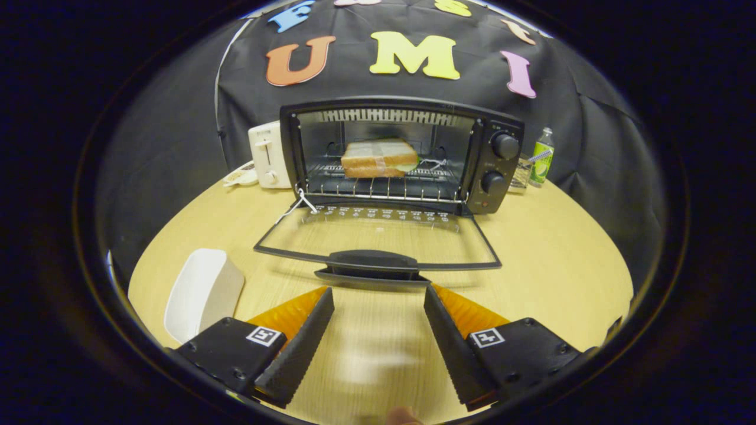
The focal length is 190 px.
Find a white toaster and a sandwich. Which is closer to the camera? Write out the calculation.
White toaster: at (267, 154), depth ~ 31.8 cm
Sandwich: at (380, 158), depth ~ 25.1 cm
Compare the depths: 25.1 < 31.8
Closer to the camera: sandwich
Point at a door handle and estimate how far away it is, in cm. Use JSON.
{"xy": [372, 260], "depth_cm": 17.5}
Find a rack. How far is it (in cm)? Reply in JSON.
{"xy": [378, 186], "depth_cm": 31.3}
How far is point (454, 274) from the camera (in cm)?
21.4
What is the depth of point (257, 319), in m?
0.082
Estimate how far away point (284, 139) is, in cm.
22.3
